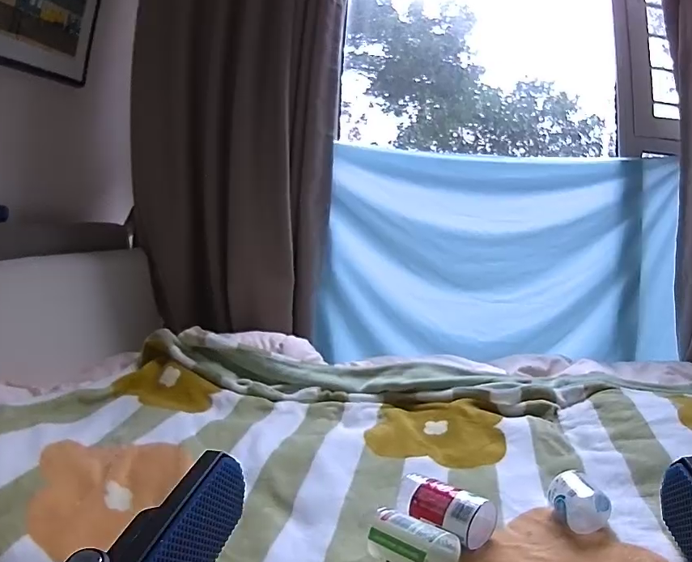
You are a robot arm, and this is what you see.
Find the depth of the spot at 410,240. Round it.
1.4 meters

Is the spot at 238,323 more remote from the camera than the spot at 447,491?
yes

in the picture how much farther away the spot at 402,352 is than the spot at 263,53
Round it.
0.2 meters

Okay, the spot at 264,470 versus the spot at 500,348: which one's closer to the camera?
the spot at 264,470

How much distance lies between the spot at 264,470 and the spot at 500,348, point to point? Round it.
0.9 meters

